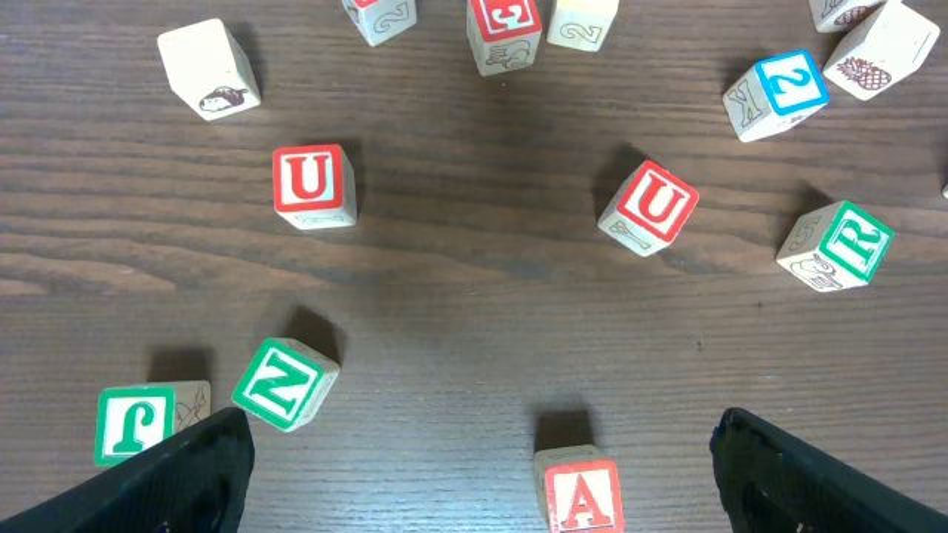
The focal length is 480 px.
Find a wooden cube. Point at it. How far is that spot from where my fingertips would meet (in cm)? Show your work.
Where the fingertips would meet: at (472, 437), depth ≈ 9.5 cm
Wooden cube: at (573, 471), depth ≈ 19.6 cm
Ahead = object depth − fingertip depth = 19.6 − 9.5 = 10.1 cm
Right of the fingertips ≈ 4.0 cm
Down from the fingertips ≈ 5.0 cm
Straight-line distance = √(ahead² + right² + down²) = √(10.1² + 4.0² + 5.0²) = 12.0 cm
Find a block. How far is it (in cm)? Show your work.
Pixel: (837, 243)
Edges: (810, 286), (861, 210)
Size in the image = √((861 − 810)² + (286 − 210)²) = 92 px
Physical size ≈ 4.2 cm
Distance = focal length × physical size ÷ size in the image = 480 × 4.2 ÷ 92 = 21.9 cm
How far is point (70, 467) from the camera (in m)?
0.215
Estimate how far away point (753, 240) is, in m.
0.247
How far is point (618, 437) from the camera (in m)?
0.228
